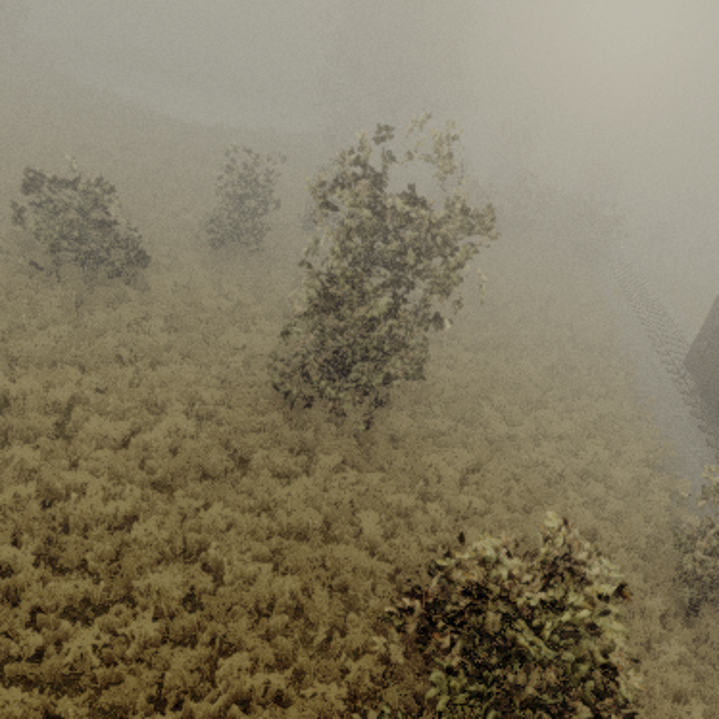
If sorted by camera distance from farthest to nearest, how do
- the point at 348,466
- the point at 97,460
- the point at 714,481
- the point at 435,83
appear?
the point at 435,83 > the point at 348,466 > the point at 97,460 > the point at 714,481

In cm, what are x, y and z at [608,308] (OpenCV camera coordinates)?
(1297, -262, 3095)

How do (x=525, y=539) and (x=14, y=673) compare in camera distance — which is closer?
(x=14, y=673)

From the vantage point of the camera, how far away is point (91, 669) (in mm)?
8416

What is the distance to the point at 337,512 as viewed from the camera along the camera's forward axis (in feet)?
38.7

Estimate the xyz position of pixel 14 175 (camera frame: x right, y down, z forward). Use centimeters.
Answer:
(-1270, -664, 2690)

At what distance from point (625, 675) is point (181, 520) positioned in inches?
312

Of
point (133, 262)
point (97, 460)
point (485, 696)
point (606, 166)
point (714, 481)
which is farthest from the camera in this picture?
point (606, 166)

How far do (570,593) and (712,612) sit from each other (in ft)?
22.2

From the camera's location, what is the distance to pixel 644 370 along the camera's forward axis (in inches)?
919

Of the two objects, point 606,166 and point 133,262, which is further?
point 606,166

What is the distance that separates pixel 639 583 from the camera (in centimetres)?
1160

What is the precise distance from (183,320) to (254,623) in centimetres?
1069

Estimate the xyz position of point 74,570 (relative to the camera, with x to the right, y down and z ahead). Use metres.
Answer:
(-4.30, 3.28, 9.88)

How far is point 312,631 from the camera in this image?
31.1ft

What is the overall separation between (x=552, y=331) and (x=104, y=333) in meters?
16.3

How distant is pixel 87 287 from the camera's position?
18.8 meters

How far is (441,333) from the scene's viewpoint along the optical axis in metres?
22.2

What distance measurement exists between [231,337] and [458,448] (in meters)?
6.78

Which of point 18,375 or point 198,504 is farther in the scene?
point 18,375

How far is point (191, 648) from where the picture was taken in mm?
8935

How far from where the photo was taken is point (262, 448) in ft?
45.6
